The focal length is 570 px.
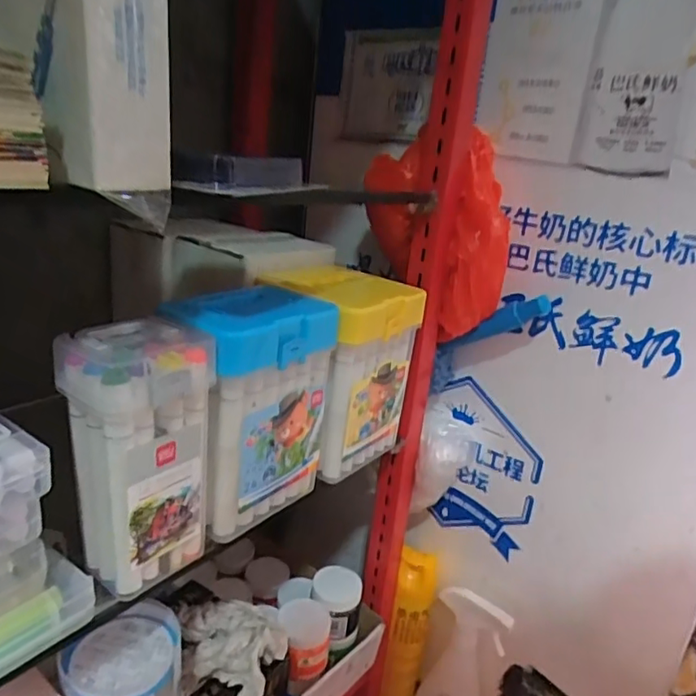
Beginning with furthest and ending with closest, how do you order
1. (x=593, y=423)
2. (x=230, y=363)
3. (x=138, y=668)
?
(x=593, y=423) > (x=138, y=668) > (x=230, y=363)

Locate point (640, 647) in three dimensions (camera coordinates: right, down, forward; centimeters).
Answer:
(29.1, 29.9, 57.0)

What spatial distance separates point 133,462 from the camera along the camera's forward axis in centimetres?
32.1

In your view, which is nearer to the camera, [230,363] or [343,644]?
[230,363]

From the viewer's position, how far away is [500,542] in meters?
0.651

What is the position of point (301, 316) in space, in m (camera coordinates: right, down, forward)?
(-0.033, -0.022, 0.401)

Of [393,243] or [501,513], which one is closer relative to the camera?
[393,243]

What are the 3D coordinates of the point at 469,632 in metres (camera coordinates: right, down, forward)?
(0.138, 0.323, 0.650)

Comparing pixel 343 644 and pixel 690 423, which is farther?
pixel 343 644

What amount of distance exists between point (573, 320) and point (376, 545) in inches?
12.77

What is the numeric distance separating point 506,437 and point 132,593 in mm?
405

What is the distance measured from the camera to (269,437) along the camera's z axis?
407 mm

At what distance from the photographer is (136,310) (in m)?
0.576

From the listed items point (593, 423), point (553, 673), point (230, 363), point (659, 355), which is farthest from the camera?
point (553, 673)

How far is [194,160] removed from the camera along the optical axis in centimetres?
75.1

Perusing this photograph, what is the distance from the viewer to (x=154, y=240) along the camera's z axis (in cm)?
54.6

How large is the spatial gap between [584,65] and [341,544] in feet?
2.900

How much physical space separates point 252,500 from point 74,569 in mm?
122

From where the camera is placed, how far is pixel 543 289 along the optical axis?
55.6cm

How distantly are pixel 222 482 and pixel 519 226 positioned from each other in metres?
0.371

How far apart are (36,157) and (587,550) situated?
0.589 m

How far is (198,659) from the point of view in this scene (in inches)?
18.89

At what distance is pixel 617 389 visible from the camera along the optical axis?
539mm
